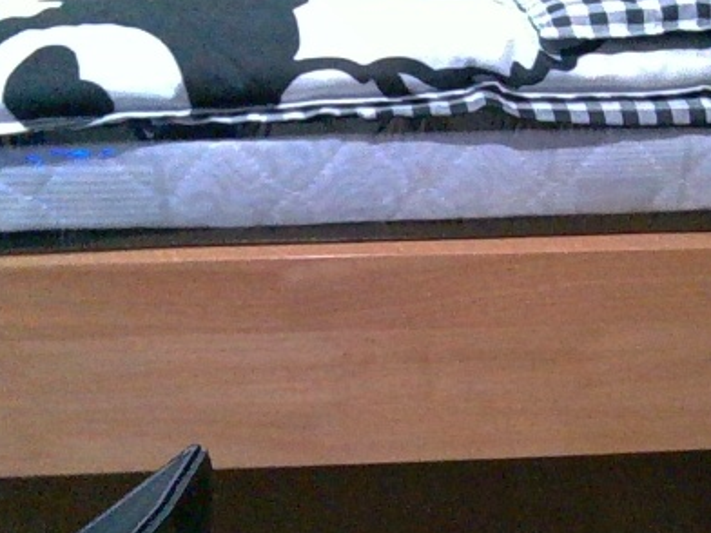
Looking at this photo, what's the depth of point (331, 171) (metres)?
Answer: 0.403
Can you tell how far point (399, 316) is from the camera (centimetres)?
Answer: 41.1
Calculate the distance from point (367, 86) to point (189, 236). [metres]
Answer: 0.131
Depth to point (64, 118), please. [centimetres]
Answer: 39.0
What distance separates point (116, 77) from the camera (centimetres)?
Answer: 38.4
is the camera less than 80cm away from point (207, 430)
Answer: Yep.
